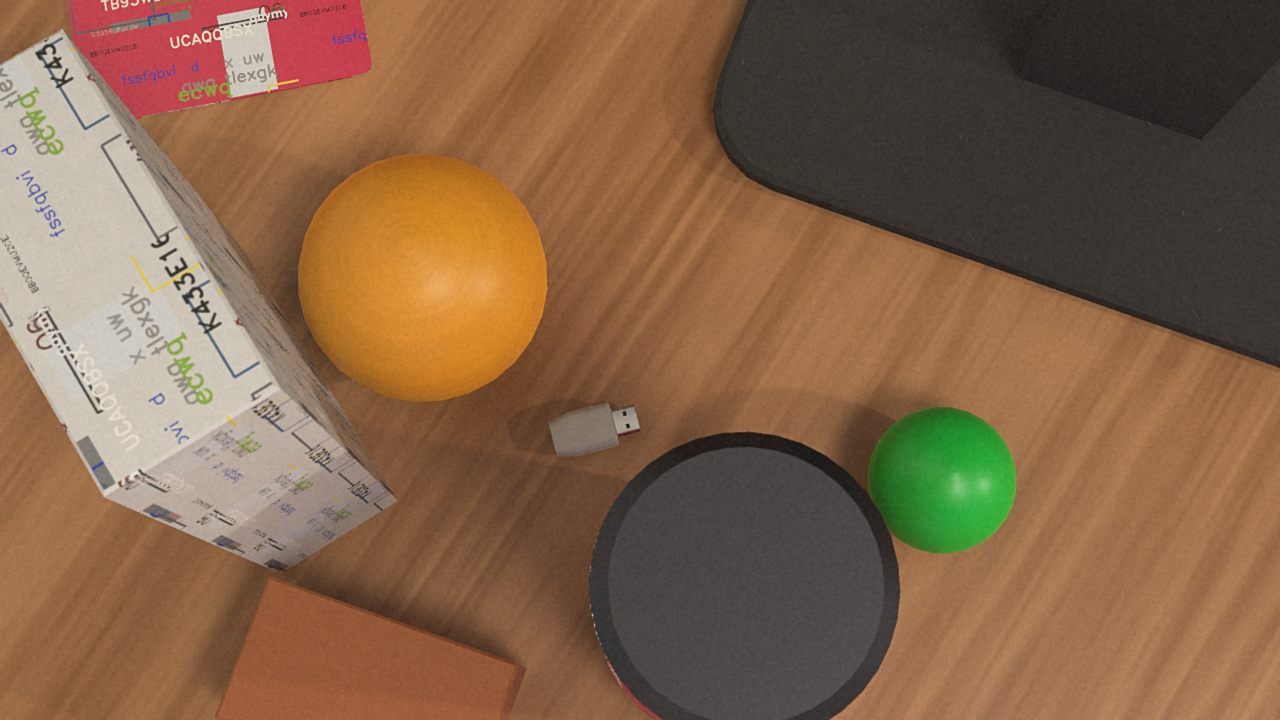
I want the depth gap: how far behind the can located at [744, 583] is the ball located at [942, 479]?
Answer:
3.5 inches behind.
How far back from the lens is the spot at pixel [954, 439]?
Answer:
18.0 inches from the camera.
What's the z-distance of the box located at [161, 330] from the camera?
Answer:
The camera is 13.0 inches from the box located at [161, 330].
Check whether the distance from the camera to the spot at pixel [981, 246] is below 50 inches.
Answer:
Yes.
